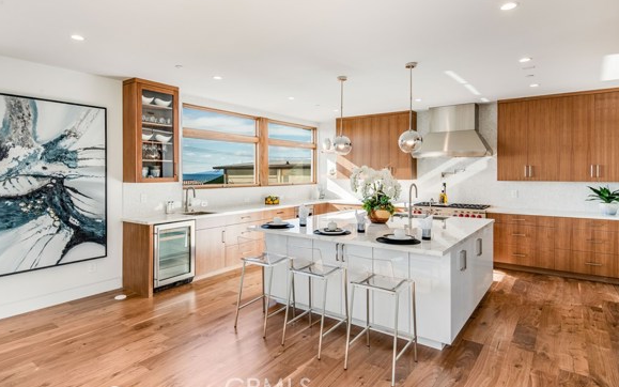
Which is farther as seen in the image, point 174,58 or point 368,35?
point 174,58

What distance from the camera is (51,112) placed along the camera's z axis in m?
3.85

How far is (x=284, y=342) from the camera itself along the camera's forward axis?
3143mm

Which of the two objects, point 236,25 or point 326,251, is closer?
point 236,25

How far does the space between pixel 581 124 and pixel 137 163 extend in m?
6.16

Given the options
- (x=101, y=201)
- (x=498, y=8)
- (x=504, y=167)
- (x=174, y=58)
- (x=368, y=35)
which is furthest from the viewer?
(x=504, y=167)

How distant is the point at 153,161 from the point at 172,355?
2702 mm

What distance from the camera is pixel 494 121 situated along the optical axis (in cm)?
604

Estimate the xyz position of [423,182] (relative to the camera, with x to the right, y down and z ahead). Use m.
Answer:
(2.15, -0.21, 6.81)

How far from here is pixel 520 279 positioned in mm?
5070

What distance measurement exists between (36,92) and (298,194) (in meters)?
4.89

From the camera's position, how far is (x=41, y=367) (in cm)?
273

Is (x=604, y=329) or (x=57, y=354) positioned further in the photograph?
(x=604, y=329)

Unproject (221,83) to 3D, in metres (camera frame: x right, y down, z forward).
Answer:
(-1.15, -1.44, 4.69)

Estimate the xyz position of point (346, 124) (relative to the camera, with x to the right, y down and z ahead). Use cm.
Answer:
(78, -145, 753)

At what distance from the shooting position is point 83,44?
325 cm

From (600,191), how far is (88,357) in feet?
21.0

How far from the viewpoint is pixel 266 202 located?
6578 mm

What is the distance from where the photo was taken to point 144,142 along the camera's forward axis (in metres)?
4.59

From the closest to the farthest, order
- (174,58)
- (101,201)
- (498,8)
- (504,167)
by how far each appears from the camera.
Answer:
(498,8)
(174,58)
(101,201)
(504,167)

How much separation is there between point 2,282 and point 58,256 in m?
0.52

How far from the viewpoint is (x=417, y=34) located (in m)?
3.04

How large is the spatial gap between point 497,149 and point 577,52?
259 cm
